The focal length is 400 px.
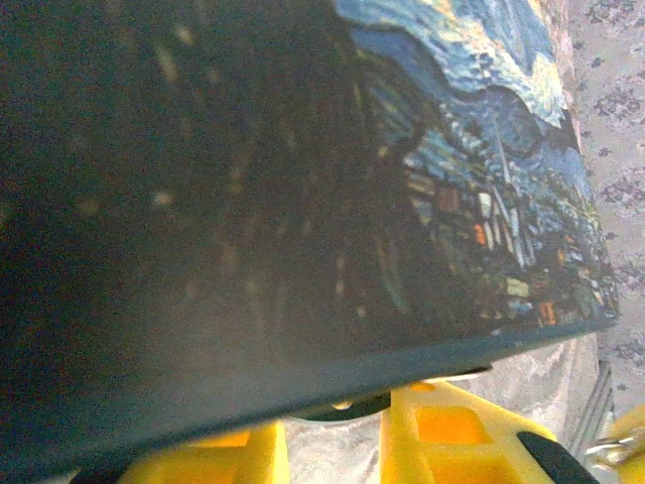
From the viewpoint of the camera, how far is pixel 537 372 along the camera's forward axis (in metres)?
0.353

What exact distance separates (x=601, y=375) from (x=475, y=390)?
378 millimetres

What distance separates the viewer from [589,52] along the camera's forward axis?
0.477 metres

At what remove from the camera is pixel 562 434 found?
1.322 ft

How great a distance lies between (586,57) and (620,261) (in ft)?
0.849

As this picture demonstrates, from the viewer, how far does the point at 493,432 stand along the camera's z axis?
0.062 meters

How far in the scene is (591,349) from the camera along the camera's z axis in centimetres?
49.3

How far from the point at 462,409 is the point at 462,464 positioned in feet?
0.045

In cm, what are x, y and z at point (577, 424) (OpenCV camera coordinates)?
(29.0, 20.5, 44.0)

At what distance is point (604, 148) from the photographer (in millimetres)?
488

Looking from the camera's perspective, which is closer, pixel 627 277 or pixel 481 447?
pixel 481 447

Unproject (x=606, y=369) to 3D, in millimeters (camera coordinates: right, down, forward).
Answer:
(382, 170, 523)

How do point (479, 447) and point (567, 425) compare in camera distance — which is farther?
point (567, 425)

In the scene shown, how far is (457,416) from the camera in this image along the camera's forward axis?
2.73 inches

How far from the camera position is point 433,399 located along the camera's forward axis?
73 millimetres

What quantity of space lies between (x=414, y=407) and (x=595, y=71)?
56.9 centimetres

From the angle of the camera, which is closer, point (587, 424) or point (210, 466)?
point (210, 466)

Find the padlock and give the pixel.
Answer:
(338, 408)
